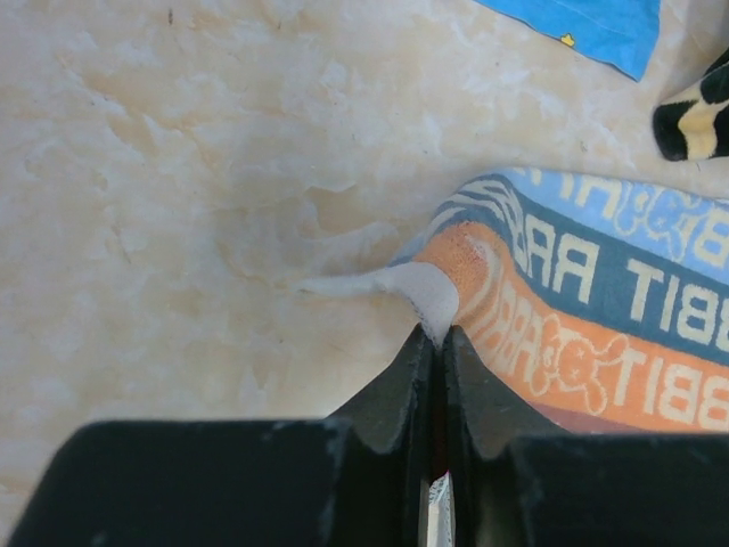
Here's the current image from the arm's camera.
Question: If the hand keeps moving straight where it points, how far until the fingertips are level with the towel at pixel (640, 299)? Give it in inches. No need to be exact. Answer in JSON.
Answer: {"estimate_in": 5}

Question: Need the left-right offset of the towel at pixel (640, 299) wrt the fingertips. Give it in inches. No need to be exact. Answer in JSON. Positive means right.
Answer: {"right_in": 6}

